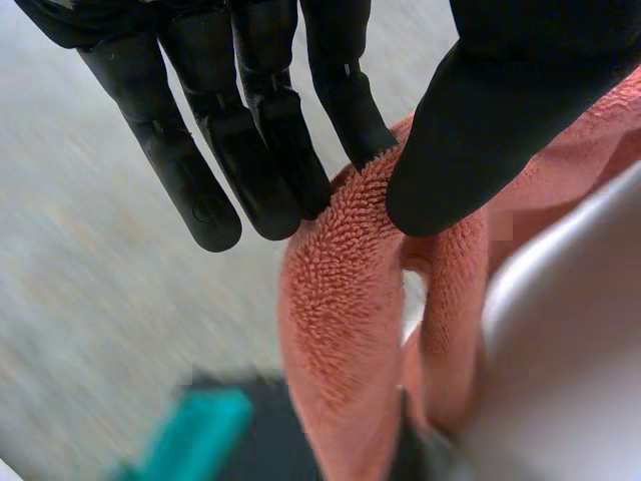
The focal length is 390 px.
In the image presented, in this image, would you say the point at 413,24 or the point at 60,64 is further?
the point at 413,24

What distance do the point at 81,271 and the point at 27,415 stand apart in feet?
0.663

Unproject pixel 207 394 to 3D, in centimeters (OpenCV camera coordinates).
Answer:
(-9.3, 12.3, 31.9)

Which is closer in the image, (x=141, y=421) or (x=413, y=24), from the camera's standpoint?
(x=141, y=421)

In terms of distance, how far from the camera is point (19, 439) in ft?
1.705

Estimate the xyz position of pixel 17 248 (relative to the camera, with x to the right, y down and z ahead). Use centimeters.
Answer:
(-41.8, 0.6, 53.5)

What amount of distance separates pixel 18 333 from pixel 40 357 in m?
0.044

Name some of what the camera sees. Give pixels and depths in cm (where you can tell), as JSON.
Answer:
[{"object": "green cloth", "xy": [190, 435], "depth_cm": 28.5}, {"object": "orange towel", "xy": [341, 300]}]

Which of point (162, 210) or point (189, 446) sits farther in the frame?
point (162, 210)

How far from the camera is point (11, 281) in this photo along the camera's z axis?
0.531m

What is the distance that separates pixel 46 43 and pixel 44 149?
15.7 centimetres

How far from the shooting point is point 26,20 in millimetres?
561

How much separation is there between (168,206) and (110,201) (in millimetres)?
80

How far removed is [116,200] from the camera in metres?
0.564

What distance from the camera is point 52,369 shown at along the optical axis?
532 millimetres

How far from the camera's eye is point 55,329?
53.7 centimetres

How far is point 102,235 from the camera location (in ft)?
1.826

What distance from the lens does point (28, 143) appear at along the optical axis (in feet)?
1.798
